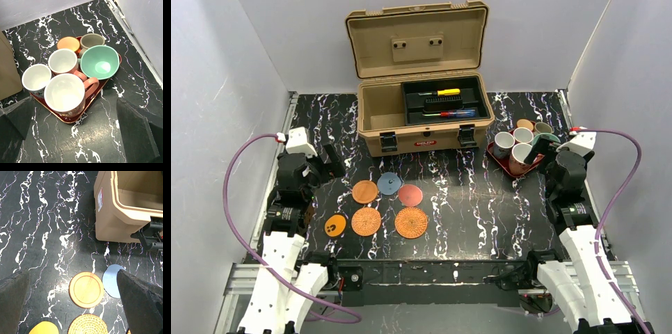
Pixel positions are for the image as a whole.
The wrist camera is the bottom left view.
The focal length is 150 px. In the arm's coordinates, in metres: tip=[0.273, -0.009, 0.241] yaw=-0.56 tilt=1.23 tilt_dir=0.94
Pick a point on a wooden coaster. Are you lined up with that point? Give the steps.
Wooden coaster: at (86, 289)
Where the gripper would land if it went straight down: (56, 292)
Offset right in the image ~ 0.075 m
Offset up in the image ~ 0.008 m
Image right, in the arm's axes = (cos(yaw), sin(yaw)) = (cos(-0.56), sin(-0.56)) = (0.847, -0.531)
Image up, in the arm's axes = (-sin(yaw), cos(yaw)) = (0.531, 0.847)
Move = offset right * image right + offset up * image up = 0.075 * (0.847, -0.531) + 0.008 * (0.531, 0.847) = (0.068, -0.033) m
Goal = tip + move = (0.273, -0.009) + (0.068, -0.033) = (0.341, -0.042) m
Distance to move = sqrt(0.068**2 + (-0.033)**2) = 0.076 m
Lined up (within 0.02 m)? 0.076 >= 0.02, so no
